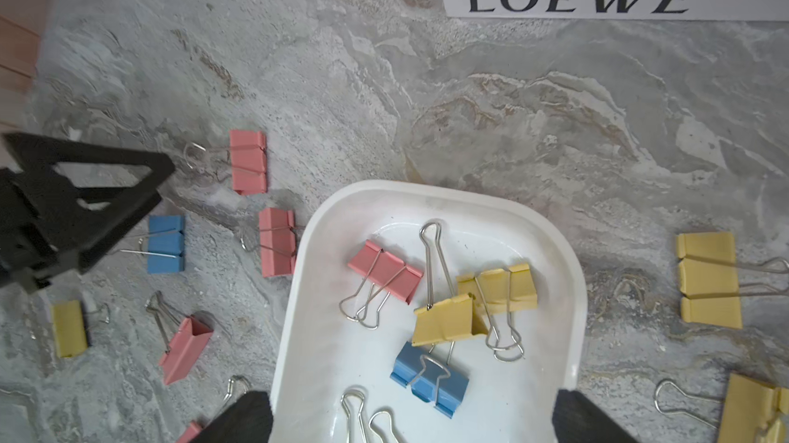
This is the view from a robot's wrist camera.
If a person described the pink clip near 248,143 as being to the left of the yellow clip near 71,338 here, did they get it right?
(A) yes
(B) no
Answer: (B) no
In a y-up frame laid over the photo, is the y component of the offset vector from the pink clip near 248,143 toward the blue clip near 167,226 negative or positive?
(A) negative
(B) positive
Answer: (A) negative
If objects were handed over in order from the top of the image to the bottom, which of the pink clip near 248,143 or the blue clip near 167,226 would be handed over first?
(A) the pink clip
(B) the blue clip
Answer: (A) the pink clip
When shrinking the frame from the right edge only, which survives the crop longest, the pink clip near 248,143 or the yellow clip near 71,338?
(A) the pink clip
(B) the yellow clip
Answer: (B) the yellow clip
